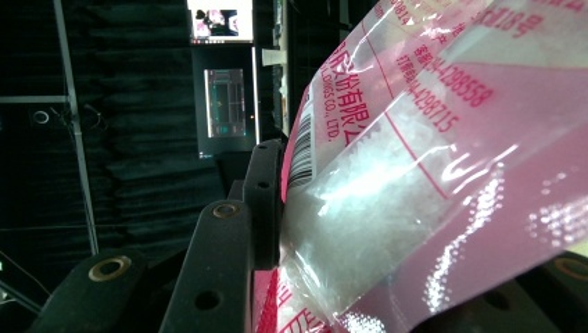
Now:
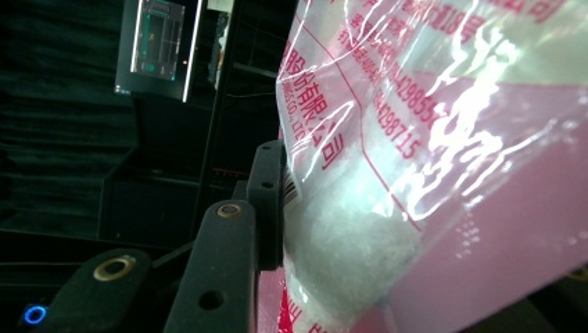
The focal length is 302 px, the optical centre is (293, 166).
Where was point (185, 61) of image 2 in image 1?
[252, 116]
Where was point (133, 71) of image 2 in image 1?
[211, 136]
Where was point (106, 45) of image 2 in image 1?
[184, 119]
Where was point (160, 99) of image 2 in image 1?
[236, 154]
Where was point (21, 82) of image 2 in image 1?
[128, 167]
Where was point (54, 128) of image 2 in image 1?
[157, 199]
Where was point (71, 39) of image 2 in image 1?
[157, 122]
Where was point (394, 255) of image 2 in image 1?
moved
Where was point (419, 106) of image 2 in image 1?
moved
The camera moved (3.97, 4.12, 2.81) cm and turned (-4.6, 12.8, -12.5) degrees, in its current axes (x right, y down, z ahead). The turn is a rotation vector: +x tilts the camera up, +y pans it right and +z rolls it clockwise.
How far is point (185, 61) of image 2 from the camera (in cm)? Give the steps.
In image 1: (252, 116)
Lens distortion: small
With the camera's turn undone = (252, 116) rotated by (4.6, -12.8, 12.5) degrees = (195, 71)
Disparity in x = 195 - 185 = 10 px
Pixels from centre = 195 - 293 = -98 px
Depth = (focal length · move right - pixels from centre · move ahead) / disparity = (302 · 3.97 - (-98) · 2.81) / 10 = (1198.94 - (-275.38)) / 10 = 1474.32 / 10 = 147.4 cm
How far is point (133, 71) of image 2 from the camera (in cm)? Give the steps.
In image 1: (211, 136)
Lens distortion: small
With the camera's turn undone = (211, 136) rotated by (4.6, -12.8, 12.5) degrees = (144, 81)
Disparity in x = 144 - 133 = 11 px
Pixels from centre = 144 - 293 = -149 px
Depth = (focal length · move right - pixels from centre · move ahead) / disparity = (302 · 3.97 - (-149) · 2.81) / 11 = (1198.94 - (-418.69)) / 11 = 1617.63 / 11 = 147.1 cm
